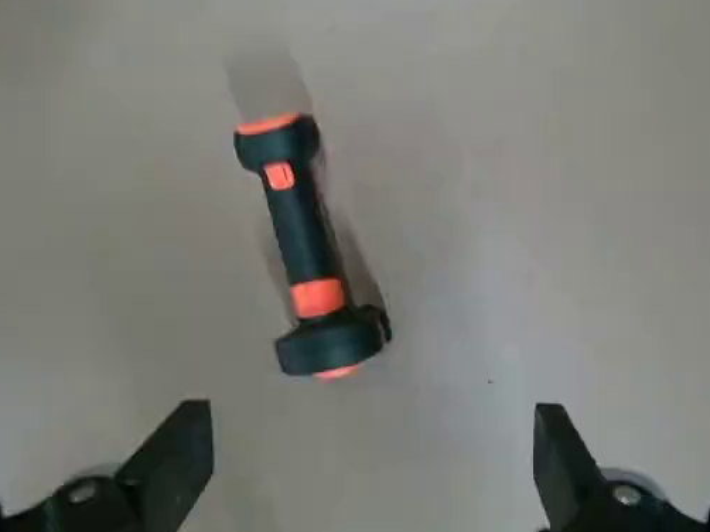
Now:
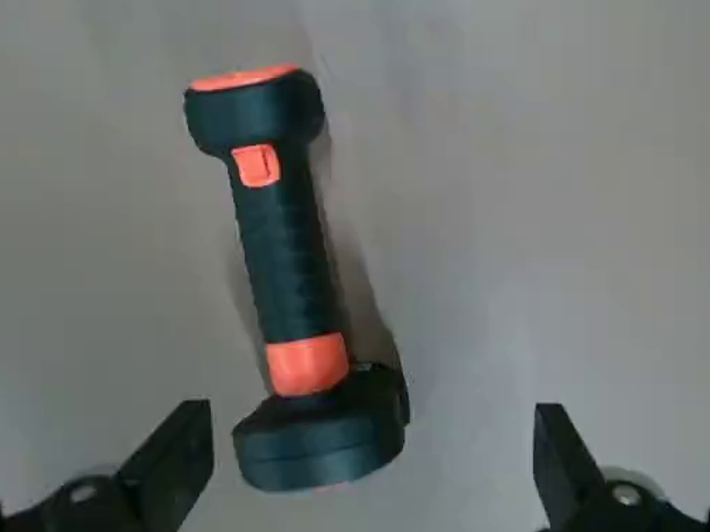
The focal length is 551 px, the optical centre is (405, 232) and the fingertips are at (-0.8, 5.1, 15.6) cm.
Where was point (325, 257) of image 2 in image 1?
[325, 232]
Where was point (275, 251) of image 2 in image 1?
[293, 227]
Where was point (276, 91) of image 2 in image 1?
[289, 130]
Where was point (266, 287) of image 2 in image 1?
[289, 249]
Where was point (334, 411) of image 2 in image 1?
[335, 323]
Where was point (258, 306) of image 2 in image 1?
[284, 262]
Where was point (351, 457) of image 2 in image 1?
[349, 350]
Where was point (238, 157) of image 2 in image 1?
[268, 172]
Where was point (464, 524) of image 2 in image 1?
[440, 414]
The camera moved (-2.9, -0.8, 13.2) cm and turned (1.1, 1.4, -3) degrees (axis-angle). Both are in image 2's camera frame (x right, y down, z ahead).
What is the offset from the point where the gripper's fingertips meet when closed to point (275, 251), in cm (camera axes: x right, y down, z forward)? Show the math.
Same point in image 1: (293, 227)
Lens distortion: small
Without the rotation = (293, 227) rotated by (-1.1, -1.4, 3) degrees = (279, 231)
Parallax in y = 231 − 251 = -20 px
Pixels from centre = 231 − 232 = -1 px
Depth = (focal length × move down − pixels from centre × move ahead) / parallax = (551 × (-0.8) − (-1) × 13.2) / (-20) = (-440.8 − (-13.2)) / (-20) = -427.6 / (-20) = 21.4 cm
Right of the camera = (x − centre x) × depth / focal length = (275 − 405) × 21.4 / 551 = -5.0 cm
Down from the camera = (y − centre y) × depth / focal length = (251 − 232) × 21.4 / 551 = 0.7 cm
Offset = (right, down, depth) − fingertips = (-5.0, 0.7, 21.4) − (-0.8, 5.1, 15.6) = (-4.2, -4.4, 5.8) cm
Between the fingers? no
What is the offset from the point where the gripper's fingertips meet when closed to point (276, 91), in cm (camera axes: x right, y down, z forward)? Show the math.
Same point in image 1: (289, 130)
Lens distortion: small
Without the rotation = (289, 130) rotated by (-1.1, -1.4, 3) degrees = (281, 134)
Parallax in y = 134 − 91 = 43 px
Pixels from centre = 134 − 232 = -98 px
Depth = (focal length × move down − pixels from centre × move ahead) / parallax = (551 × (-0.8) − (-98) × 13.2) / 43 = (-440.8 − (-1293.6)) / 43 = 852.8 / 43 = 19.8 cm
Right of the camera = (x − centre x) × depth / focal length = (276 − 405) × 19.8 / 551 = -4.6 cm
Down from the camera = (y − centre y) × depth / focal length = (91 − 232) × 19.8 / 551 = -5.1 cm
Offset = (right, down, depth) − fingertips = (-4.6, -5.1, 19.8) − (-0.8, 5.1, 15.6) = (-3.8, -10.2, 4.2) cm
Between the fingers? no
